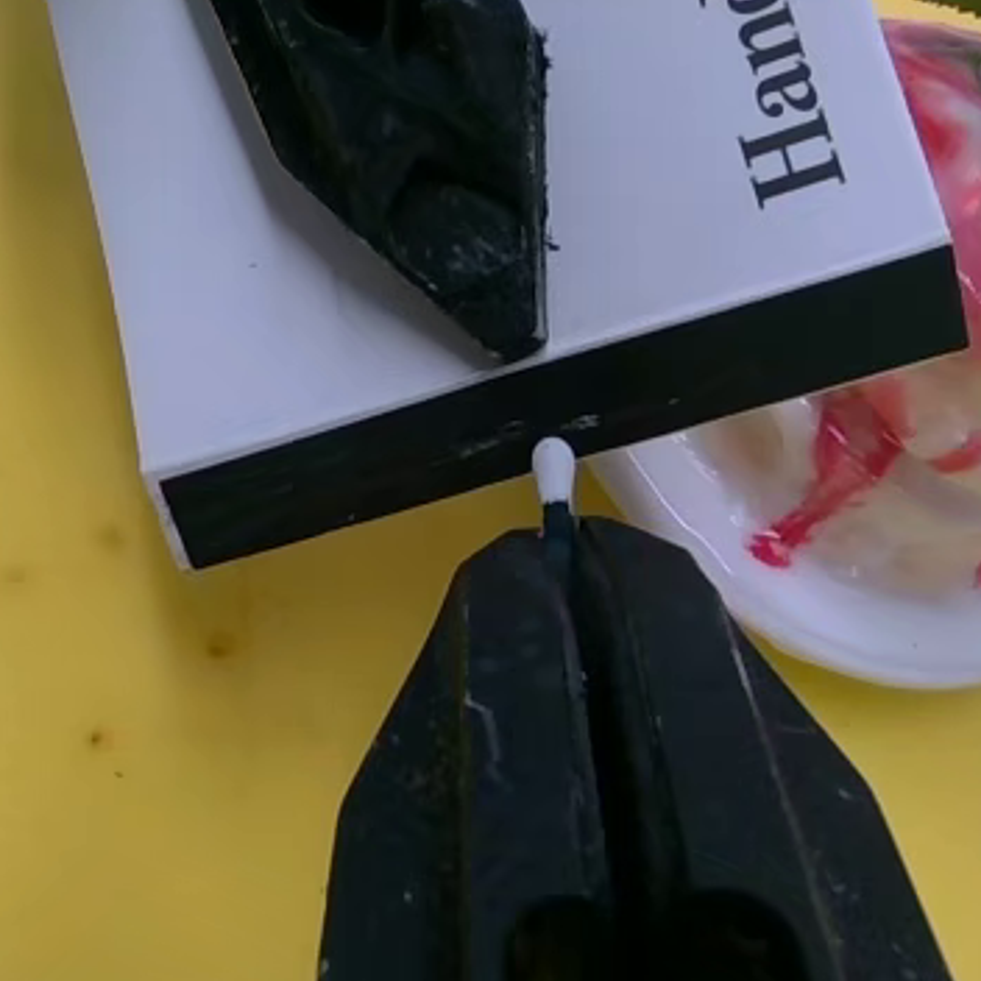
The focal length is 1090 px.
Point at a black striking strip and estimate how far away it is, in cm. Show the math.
Pixel: (692, 380)
Edge pixels: (176, 522), (957, 296)
Apparent size = sqrt((957 - 176)^2 + (522 - 296)^2) = 813 px
Actual size: about 8.0 cm
Distance = focal length * actual size / apparent size = 1090 * 8.0 / 813 = 10.7 cm
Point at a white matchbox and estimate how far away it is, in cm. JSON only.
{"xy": [653, 241], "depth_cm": 10.6}
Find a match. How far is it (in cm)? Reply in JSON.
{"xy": [550, 472], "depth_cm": 11.0}
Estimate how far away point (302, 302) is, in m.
0.110
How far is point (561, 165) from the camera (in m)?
0.108
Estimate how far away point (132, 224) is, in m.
0.114
